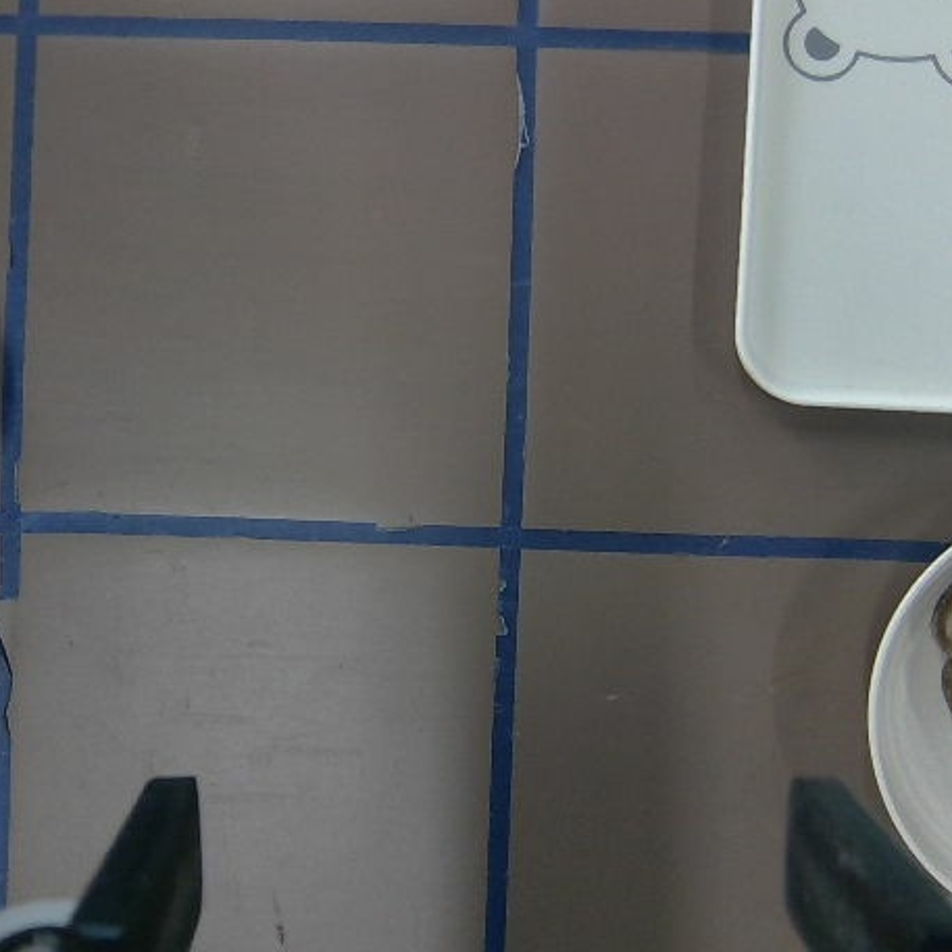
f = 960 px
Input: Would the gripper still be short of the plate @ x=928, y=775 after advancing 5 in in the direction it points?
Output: Yes
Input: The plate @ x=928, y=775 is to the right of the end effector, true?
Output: Yes
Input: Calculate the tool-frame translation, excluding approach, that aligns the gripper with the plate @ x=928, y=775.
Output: Right 9.0 in / down 4.8 in
